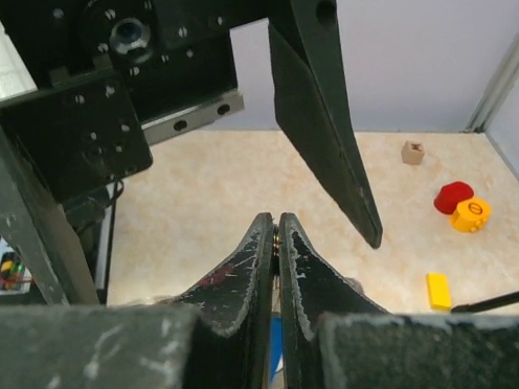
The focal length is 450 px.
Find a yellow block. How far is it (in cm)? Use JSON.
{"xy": [470, 216], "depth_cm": 70.7}
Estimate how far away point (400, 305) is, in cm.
60.1
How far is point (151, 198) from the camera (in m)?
0.658
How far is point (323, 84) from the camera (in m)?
0.150
